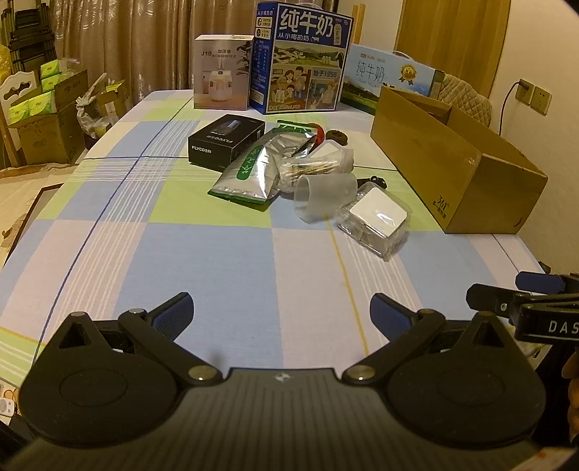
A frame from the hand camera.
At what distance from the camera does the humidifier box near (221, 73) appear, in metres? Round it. Estimated at 0.53m.
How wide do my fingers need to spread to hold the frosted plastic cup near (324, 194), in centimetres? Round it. 8cm
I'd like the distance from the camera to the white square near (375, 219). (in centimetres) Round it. It's about 29cm away.
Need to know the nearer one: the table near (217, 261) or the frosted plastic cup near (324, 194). The table is in front.
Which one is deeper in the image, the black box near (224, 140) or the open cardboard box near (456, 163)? It would be the black box.
